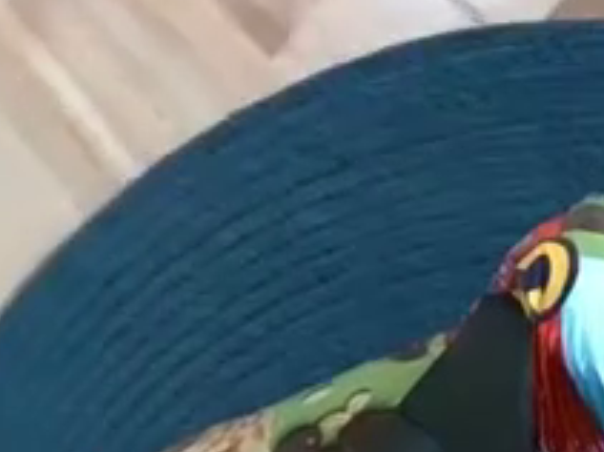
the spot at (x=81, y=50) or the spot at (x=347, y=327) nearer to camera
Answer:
spot at (x=347, y=327)
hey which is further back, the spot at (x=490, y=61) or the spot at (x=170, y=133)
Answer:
spot at (x=170, y=133)
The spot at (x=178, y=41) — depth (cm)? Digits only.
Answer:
21.3
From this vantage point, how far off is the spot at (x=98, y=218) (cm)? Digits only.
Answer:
22.1
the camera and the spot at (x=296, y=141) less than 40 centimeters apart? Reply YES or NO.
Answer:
YES
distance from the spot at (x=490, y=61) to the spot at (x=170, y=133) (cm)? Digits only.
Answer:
7.6
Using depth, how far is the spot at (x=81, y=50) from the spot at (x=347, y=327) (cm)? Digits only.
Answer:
9.4
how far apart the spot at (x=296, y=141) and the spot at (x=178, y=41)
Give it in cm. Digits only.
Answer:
3.9
